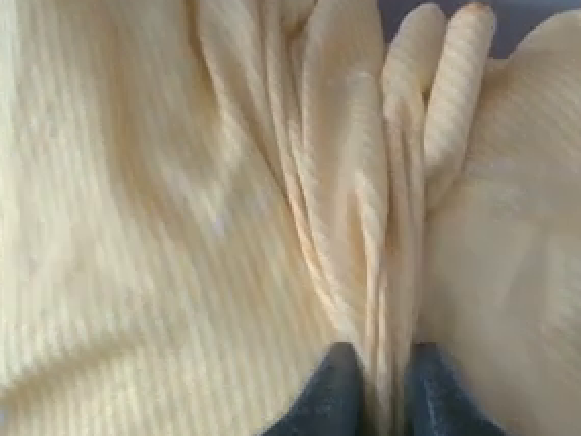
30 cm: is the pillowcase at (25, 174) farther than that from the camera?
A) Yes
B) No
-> B) No
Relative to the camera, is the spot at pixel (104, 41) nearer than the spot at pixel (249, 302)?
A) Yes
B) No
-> B) No
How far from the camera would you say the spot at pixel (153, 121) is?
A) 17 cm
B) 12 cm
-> A) 17 cm
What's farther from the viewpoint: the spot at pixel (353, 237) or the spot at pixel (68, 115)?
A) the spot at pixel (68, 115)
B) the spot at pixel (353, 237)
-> A) the spot at pixel (68, 115)
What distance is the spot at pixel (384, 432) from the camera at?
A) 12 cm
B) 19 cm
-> A) 12 cm
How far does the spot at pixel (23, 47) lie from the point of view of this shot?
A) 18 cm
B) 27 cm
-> A) 18 cm
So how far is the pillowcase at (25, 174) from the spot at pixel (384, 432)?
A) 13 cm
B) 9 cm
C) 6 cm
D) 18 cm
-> B) 9 cm
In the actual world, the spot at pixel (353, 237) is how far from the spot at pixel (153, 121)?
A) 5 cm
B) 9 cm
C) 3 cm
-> A) 5 cm
